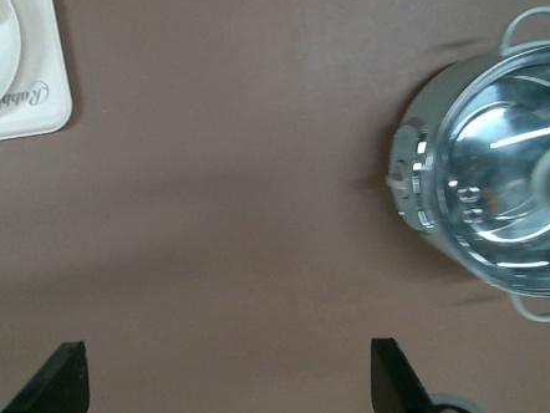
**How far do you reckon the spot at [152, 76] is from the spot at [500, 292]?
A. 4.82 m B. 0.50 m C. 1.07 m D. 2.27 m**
B. 0.50 m

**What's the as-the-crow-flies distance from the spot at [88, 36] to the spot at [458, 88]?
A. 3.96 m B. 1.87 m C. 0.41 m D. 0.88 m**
C. 0.41 m

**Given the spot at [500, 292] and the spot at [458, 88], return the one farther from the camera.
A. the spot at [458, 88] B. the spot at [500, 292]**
B. the spot at [500, 292]

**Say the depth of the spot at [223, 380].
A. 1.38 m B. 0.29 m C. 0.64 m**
C. 0.64 m

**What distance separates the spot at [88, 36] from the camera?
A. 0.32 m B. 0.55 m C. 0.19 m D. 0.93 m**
B. 0.55 m

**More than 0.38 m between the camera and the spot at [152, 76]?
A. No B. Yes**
B. Yes

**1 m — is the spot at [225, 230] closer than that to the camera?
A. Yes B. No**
A. Yes

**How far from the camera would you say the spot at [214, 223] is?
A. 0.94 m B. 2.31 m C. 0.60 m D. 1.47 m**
C. 0.60 m

